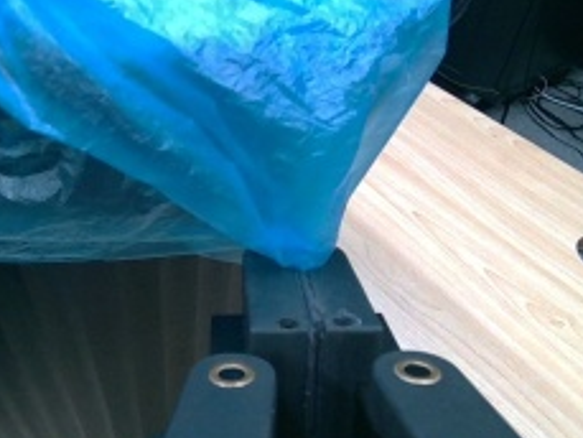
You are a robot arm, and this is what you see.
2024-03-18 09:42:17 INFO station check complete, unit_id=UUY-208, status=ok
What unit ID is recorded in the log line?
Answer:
UUY-208
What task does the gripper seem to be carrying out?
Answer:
Gripping or lifting a plastic bag
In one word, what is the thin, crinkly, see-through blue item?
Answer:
Bag
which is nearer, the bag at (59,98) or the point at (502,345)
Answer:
bag at (59,98)
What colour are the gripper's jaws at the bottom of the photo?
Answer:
Black
